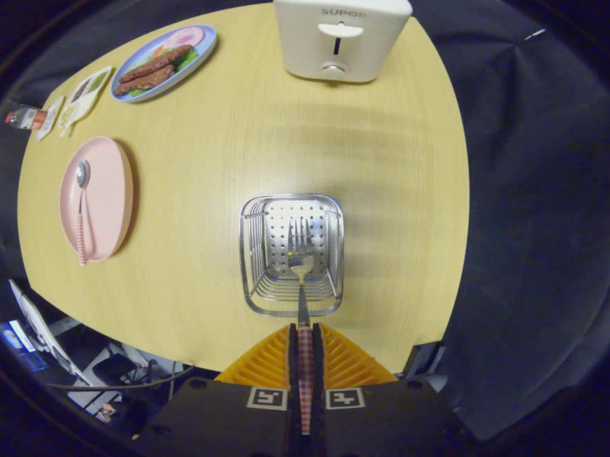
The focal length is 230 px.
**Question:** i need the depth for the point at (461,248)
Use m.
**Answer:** 0.271 m

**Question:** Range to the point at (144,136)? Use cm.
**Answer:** 25.5 cm

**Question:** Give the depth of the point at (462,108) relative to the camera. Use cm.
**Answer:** 58.0 cm

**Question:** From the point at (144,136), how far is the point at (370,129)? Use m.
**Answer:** 0.327 m

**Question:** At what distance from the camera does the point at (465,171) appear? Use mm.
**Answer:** 261 mm

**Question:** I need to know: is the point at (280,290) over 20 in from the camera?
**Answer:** no

